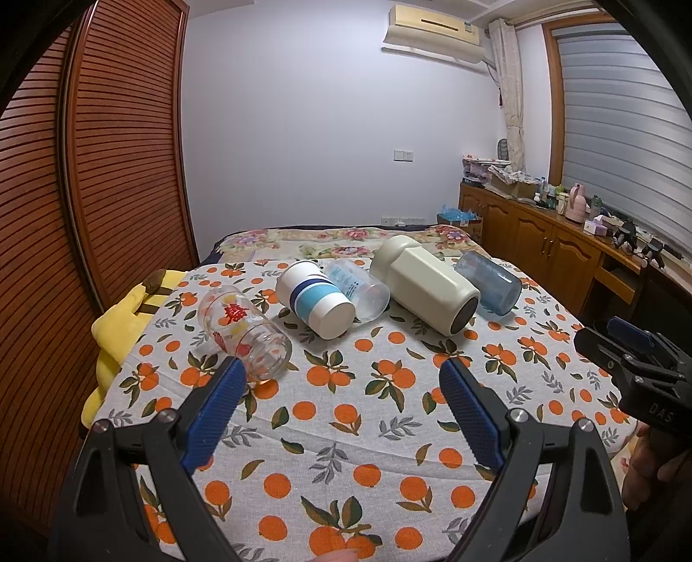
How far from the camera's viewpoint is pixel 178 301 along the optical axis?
35.4 centimetres

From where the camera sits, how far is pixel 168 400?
0.20 m

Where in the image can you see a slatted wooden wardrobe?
(107, 172)

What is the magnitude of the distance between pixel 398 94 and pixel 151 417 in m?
2.39

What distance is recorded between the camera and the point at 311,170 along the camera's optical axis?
198.2 centimetres

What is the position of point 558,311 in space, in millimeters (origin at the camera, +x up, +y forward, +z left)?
(-42, 347, -369)

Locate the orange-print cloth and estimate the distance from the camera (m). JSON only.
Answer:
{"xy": [337, 414], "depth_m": 0.213}

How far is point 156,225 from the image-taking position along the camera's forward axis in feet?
2.76

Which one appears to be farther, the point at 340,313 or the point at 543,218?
the point at 543,218

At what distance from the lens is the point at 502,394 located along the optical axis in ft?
0.73

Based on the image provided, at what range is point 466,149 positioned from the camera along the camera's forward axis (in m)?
2.01

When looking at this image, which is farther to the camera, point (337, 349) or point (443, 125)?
point (443, 125)

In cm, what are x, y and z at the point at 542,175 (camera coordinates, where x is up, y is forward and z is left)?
(89.0, 153.5, -157.6)

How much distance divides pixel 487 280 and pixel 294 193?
197.6cm

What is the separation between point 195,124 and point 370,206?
66.19 inches

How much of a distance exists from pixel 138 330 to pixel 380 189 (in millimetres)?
2086

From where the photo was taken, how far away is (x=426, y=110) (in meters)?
1.81

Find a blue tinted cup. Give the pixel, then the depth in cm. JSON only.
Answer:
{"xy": [488, 281], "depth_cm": 33.7}

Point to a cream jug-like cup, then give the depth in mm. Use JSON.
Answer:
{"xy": [426, 285], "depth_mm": 294}

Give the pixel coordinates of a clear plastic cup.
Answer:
(357, 289)

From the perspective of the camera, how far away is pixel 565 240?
109.1cm

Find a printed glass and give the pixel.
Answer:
(244, 331)

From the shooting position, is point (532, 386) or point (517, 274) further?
point (517, 274)
